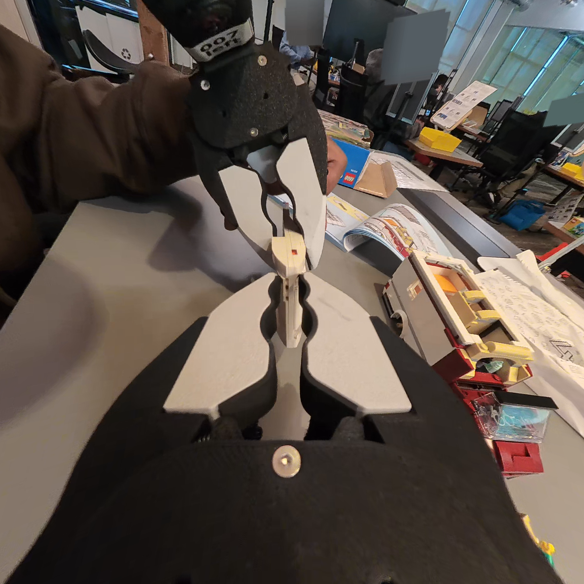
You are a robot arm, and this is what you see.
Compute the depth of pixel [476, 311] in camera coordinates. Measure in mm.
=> 236 mm
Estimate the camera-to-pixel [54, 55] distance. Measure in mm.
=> 3107 mm
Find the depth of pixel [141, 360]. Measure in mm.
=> 182 mm
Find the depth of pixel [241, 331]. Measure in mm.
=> 88 mm
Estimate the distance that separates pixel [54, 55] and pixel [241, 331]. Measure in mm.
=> 5215 mm
